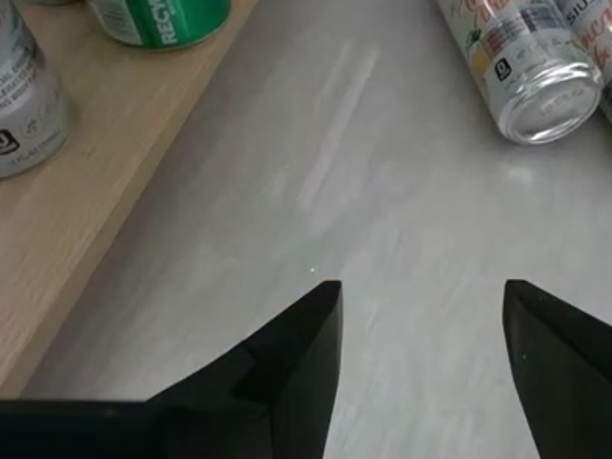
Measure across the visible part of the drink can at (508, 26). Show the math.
Physical size ~ 5.4 cm
Opposite edges: (460, 50), (555, 4)
Apparent size = sqrt((555 - 460)**2 + (50 - 4)**2) = 106 px
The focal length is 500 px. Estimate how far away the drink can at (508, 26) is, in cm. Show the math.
Distance from the camera = focal length * physical size / apparent size = 500 * 5.4 / 106 = 25.5 cm
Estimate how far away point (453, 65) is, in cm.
32.5
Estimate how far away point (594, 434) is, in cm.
6.9
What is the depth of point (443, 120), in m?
0.30
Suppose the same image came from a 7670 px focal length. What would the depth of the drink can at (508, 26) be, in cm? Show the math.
Distance from the camera = focal length * physical size / apparent size = 7670 * 5.4 / 106 = 390.7 cm
